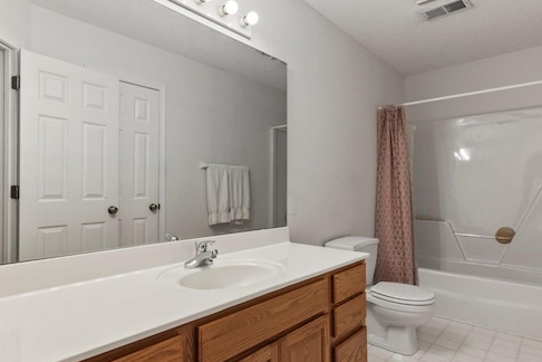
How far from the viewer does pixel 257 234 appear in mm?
1825

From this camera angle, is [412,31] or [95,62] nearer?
[95,62]

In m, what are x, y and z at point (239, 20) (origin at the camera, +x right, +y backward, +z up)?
(-0.18, -1.78, 0.85)

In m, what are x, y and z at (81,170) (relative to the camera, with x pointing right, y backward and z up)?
(-0.69, -1.14, 0.04)

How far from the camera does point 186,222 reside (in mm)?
1480

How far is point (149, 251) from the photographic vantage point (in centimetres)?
131

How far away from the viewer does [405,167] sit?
3035 mm

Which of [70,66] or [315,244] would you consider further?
[315,244]

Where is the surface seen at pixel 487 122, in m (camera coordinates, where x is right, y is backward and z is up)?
(2.04, -3.31, 0.54)

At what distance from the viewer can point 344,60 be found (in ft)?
8.95

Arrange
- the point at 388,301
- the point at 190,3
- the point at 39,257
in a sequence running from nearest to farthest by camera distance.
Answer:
the point at 39,257
the point at 190,3
the point at 388,301

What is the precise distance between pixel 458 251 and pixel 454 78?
1.77 metres

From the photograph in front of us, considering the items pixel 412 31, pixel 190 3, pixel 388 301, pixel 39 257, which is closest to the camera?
pixel 39 257

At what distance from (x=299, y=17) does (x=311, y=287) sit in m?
1.79

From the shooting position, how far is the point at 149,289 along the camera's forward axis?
3.39ft

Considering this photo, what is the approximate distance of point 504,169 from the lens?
3203mm

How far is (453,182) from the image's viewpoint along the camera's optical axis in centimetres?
344

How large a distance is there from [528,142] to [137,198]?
3373 millimetres

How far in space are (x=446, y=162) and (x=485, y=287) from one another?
1302 mm

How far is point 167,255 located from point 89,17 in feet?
3.19

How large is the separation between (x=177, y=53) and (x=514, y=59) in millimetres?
3282

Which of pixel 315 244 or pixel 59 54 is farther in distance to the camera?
pixel 315 244

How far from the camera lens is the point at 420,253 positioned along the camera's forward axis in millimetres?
3554
